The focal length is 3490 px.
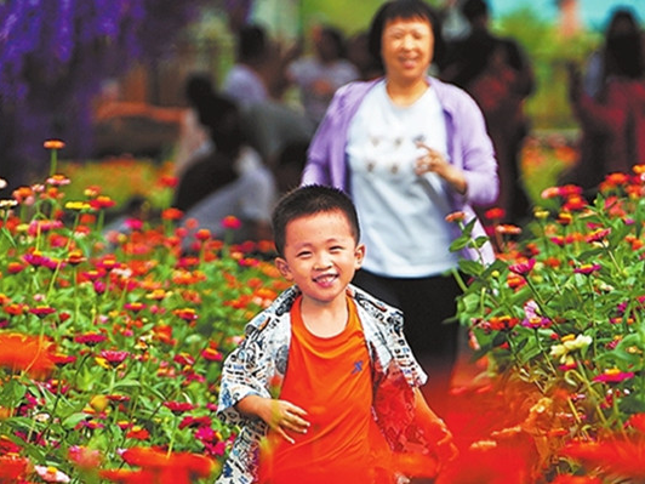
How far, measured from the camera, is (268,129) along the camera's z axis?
2288 cm

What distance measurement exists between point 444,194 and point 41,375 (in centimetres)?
192

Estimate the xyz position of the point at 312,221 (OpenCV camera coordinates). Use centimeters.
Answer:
(-2, -5, 791)

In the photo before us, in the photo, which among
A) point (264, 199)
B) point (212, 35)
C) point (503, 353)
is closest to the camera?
point (503, 353)

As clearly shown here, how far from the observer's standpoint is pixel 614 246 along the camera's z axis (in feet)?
29.7

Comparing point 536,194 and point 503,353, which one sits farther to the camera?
point 536,194

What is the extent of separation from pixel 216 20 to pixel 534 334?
1803 inches

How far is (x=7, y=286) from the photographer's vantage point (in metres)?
10.4

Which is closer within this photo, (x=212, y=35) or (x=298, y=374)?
(x=298, y=374)

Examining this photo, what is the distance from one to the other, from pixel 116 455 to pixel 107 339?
150 centimetres

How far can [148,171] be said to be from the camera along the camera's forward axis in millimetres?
31367

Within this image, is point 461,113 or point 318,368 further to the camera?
point 461,113

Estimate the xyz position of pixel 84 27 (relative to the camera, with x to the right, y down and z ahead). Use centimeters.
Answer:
(-125, -112, 1829)

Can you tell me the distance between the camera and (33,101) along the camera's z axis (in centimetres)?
1930

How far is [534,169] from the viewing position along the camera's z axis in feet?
107

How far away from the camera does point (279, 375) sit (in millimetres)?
7922

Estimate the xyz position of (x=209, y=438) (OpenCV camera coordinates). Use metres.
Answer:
(-0.27, 0.47, 8.42)

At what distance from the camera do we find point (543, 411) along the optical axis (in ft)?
27.5

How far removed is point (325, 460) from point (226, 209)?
923 cm

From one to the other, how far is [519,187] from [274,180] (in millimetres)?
1471

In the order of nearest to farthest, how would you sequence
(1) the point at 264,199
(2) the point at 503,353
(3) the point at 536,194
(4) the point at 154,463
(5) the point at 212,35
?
(4) the point at 154,463
(2) the point at 503,353
(1) the point at 264,199
(3) the point at 536,194
(5) the point at 212,35

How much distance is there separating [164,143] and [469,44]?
1832cm

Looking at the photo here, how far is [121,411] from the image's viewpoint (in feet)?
30.0
